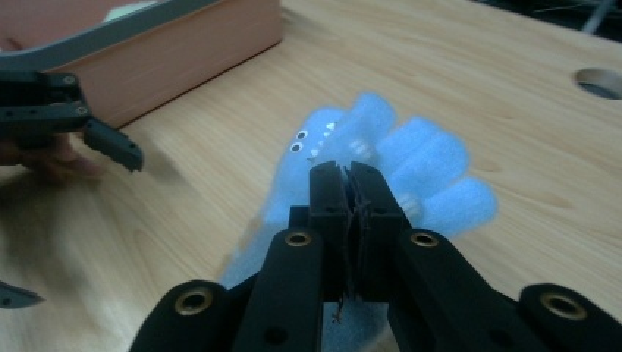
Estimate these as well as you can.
**Check if the point at (181, 235) is closer to camera than the point at (407, 55). Yes or no?**
yes

**What is the distance between the camera and the point at (613, 148)? Answer in meters.**
0.251

**What depth does the camera see the point at (525, 250) at? Answer in meters.**
0.202

**i need the depth for the point at (496, 143)
Answer in meters.**
0.261

